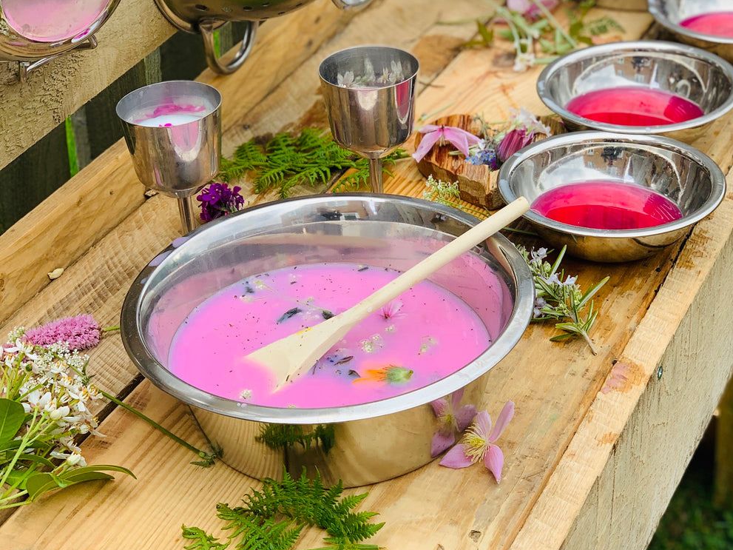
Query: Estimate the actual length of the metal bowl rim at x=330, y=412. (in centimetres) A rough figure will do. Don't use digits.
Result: twenty-six centimetres
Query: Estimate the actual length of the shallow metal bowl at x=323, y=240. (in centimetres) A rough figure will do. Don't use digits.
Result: twenty-nine centimetres
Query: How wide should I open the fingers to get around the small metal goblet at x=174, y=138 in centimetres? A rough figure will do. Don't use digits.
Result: seven centimetres
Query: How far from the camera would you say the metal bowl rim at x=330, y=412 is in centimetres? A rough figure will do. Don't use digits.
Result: one hundred twelve centimetres
